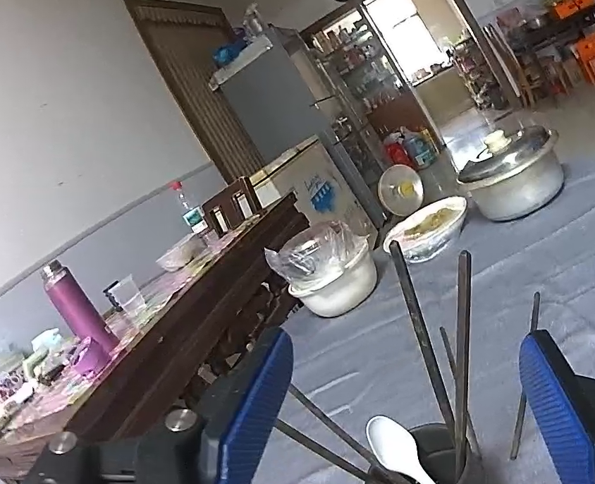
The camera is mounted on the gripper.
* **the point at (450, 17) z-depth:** 14 feet
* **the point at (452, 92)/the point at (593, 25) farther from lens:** the point at (452, 92)
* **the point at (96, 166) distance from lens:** 7 feet
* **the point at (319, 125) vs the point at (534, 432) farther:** the point at (319, 125)
